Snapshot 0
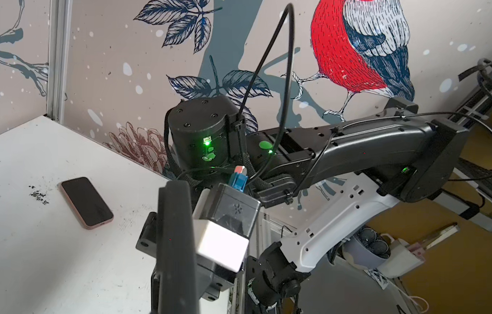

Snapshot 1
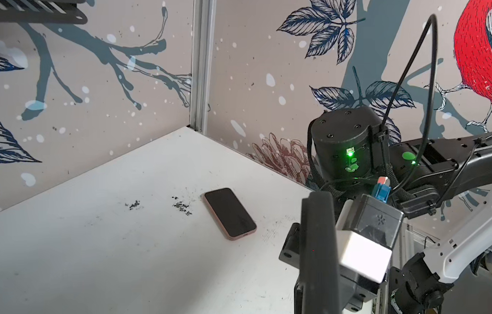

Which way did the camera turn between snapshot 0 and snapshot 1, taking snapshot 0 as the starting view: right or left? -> Left
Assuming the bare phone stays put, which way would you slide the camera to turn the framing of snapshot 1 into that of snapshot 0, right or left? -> Right
